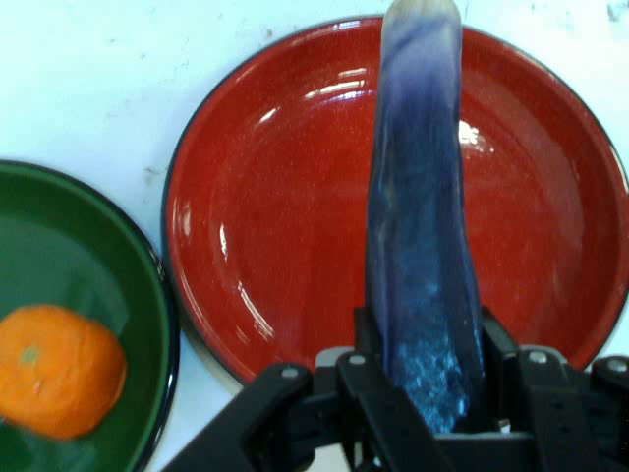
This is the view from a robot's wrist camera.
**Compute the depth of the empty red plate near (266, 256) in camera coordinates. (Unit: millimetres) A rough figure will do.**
334 mm

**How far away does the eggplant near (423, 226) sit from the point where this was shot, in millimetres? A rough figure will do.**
169 mm

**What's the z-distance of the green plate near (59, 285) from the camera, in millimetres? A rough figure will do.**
329 mm

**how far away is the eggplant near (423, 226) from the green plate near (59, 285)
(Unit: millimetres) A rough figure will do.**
236 mm

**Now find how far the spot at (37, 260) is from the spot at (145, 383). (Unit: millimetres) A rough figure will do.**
96 mm

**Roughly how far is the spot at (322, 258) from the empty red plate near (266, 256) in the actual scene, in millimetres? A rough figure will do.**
32 mm

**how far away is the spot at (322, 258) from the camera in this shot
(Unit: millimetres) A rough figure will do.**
334 mm

